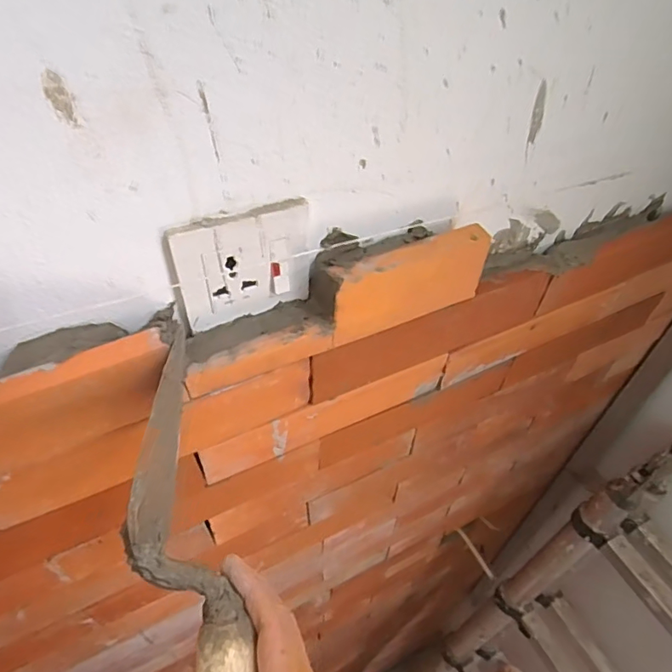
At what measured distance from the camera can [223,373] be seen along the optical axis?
333 mm

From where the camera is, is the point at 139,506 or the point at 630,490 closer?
the point at 139,506

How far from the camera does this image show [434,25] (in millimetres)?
270

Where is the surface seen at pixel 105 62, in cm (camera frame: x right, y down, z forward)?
(-9.8, -11.7, 21.6)

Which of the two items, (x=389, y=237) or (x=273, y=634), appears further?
(x=389, y=237)

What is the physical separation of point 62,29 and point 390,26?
154 mm

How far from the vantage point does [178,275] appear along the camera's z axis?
0.988 feet

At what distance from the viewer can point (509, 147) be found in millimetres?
358

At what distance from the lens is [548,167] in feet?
1.280

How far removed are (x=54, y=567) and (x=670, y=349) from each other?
0.769 meters

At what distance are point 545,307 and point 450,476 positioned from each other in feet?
1.098

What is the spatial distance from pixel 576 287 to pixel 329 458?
0.954 feet

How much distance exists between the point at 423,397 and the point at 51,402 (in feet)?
1.088

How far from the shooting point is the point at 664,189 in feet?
1.628

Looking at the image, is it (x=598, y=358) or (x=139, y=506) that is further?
(x=598, y=358)

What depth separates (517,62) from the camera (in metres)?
0.309

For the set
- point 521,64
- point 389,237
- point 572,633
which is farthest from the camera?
point 572,633

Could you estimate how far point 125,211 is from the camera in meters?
0.266

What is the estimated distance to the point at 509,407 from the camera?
2.112 ft

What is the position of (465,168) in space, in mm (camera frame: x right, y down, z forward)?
(90, -117, 352)

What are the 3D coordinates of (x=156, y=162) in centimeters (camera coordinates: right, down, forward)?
(-9.1, -8.8, 25.5)

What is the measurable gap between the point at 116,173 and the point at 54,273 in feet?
0.219

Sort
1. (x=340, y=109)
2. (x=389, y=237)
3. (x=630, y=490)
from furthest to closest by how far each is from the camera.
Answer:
(x=630, y=490)
(x=389, y=237)
(x=340, y=109)
